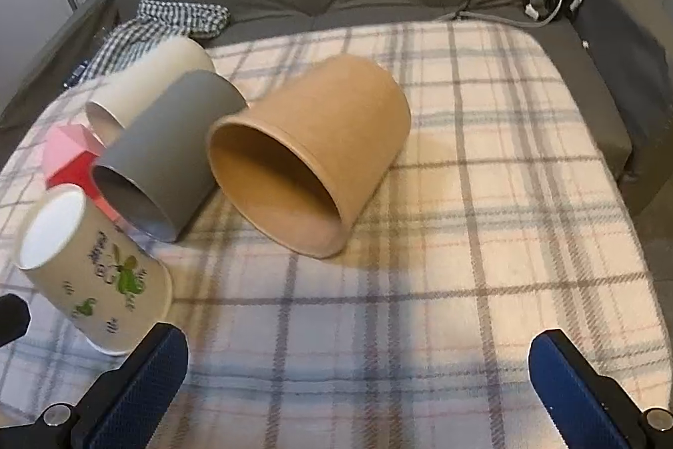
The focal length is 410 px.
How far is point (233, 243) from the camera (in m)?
0.239
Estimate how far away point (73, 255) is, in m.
0.153
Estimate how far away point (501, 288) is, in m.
0.199
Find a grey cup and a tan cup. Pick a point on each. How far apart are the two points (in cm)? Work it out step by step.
Grey cup: pixel (154, 175), depth: about 20.5 cm
Tan cup: pixel (347, 136), depth: about 18.7 cm
Difference in the image plane: about 10.8 cm
Depth difference = 20.5 - 18.7 = 1.8 cm
Distance = sqrt(difference in the image plane^2 + depth difference^2) = sqrt(10.8^2 + 1.8^2) = 10.9 cm
